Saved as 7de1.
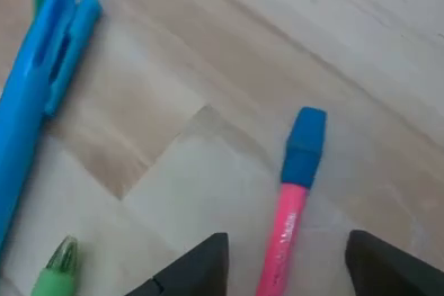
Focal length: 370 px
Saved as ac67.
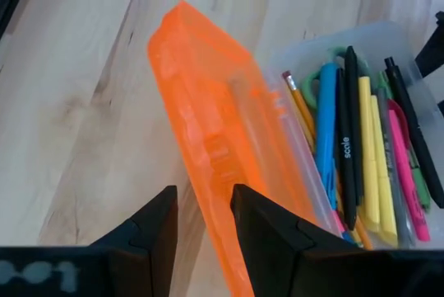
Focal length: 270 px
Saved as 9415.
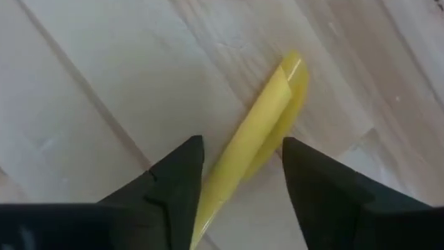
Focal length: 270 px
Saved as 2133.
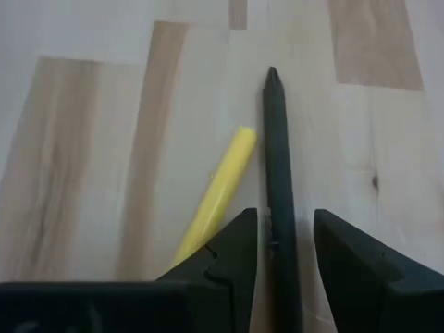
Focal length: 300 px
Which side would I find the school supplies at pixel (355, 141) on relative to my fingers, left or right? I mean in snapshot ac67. right
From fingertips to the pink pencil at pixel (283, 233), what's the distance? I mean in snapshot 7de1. about 0.3 inches
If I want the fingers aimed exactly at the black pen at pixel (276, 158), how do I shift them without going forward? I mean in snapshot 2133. left: 0.2 inches and up: 0.7 inches
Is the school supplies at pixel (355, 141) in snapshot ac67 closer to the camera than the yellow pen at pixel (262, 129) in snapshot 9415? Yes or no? no
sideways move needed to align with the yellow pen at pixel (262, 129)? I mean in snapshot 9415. right: 0.2 inches
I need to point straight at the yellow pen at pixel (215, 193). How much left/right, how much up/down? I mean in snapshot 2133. left: 1.0 inches and up: 0.3 inches
